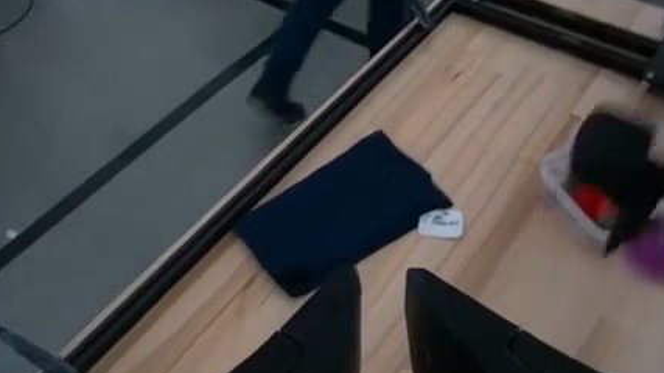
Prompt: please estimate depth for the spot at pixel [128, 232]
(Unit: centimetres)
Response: approximately 163.5 centimetres

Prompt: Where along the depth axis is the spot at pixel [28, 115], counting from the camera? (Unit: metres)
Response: approximately 2.002 metres

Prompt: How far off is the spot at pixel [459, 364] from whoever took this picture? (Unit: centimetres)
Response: approximately 7.2 centimetres

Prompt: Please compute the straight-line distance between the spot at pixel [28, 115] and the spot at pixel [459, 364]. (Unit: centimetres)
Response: approximately 230.3 centimetres

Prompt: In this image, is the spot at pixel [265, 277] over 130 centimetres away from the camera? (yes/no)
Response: no

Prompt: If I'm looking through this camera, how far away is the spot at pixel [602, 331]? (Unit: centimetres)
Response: approximately 50.4 centimetres

